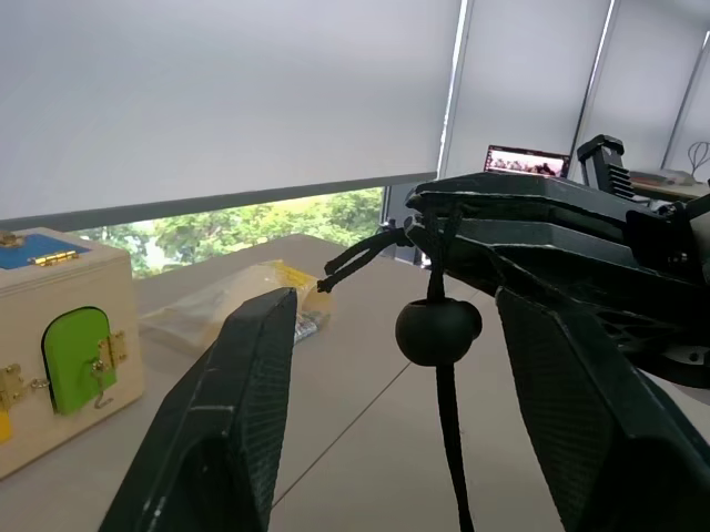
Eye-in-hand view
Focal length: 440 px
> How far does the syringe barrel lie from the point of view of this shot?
I can't spot any syringe barrel.
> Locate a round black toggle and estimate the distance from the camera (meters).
(438,331), 0.102 metres
